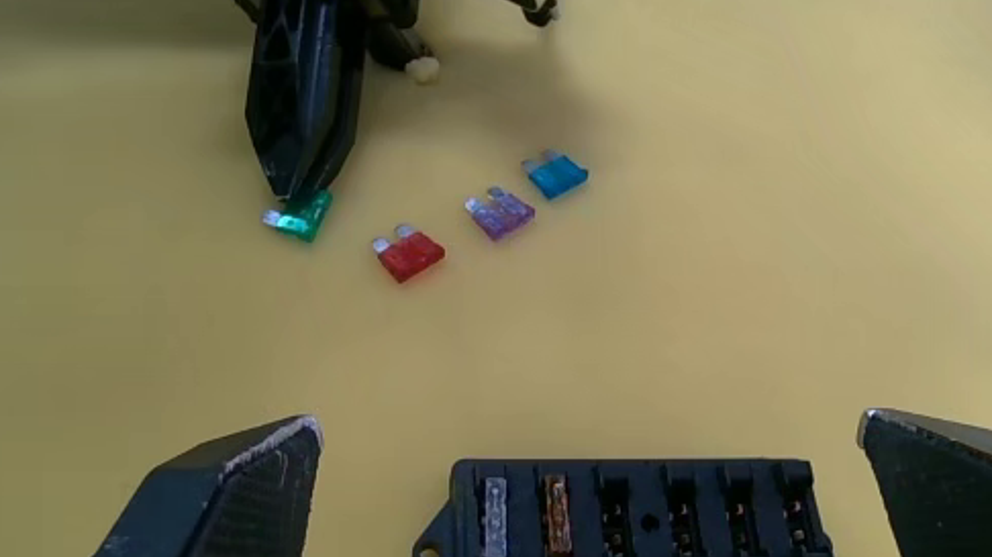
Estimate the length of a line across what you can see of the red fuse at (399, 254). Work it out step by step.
Physical span ≈ 1.7 cm
Edges: (383, 265), (427, 239)
Span in pixels = sqrt((427 - 383)^2 + (265 - 239)^2) = 51 px
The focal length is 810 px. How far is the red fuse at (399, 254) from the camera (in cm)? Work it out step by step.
Depth = focal length * physical span / span in pixels = 810 * 1.7 / 51 = 27.0 cm
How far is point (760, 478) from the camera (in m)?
0.20
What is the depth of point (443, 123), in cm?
28.6
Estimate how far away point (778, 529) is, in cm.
19.8
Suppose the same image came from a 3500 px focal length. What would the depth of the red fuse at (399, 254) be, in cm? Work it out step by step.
Depth = focal length * physical span / span in pixels = 3500 * 1.7 / 51 = 116.7 cm
